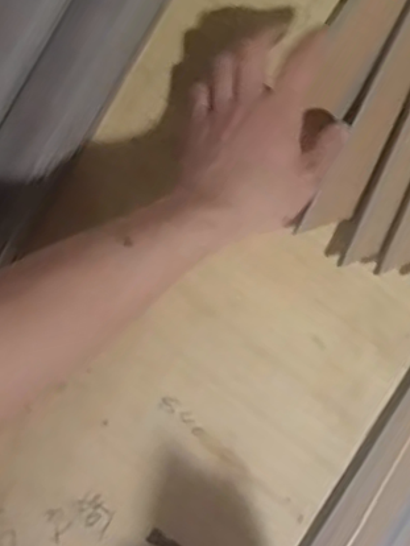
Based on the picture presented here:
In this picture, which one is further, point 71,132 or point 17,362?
point 71,132

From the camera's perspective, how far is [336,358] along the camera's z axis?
0.569 meters

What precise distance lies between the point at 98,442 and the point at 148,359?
0.069 m

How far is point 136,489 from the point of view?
57.3cm

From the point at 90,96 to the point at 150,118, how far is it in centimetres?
5.9

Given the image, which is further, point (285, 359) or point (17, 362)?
point (285, 359)

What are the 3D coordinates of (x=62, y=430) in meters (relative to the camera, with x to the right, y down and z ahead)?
(-0.103, 0.112, 0.573)

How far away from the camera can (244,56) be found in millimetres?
509

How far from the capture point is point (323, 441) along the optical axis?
22.28 inches

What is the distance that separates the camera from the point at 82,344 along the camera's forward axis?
0.435 metres

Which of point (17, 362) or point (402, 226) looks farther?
point (402, 226)

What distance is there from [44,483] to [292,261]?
0.787 feet

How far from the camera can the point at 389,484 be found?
1.801 ft

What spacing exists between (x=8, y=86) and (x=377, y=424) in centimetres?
34.9

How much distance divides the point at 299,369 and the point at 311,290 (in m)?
0.058

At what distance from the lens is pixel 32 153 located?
0.529 meters

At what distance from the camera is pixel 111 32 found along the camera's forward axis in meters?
0.536

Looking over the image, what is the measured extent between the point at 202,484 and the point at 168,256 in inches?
7.76

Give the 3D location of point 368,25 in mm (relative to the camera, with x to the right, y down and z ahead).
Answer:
(124, -187, 566)

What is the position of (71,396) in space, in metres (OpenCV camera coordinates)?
(-0.097, 0.088, 0.571)

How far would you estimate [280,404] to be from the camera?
0.572 m
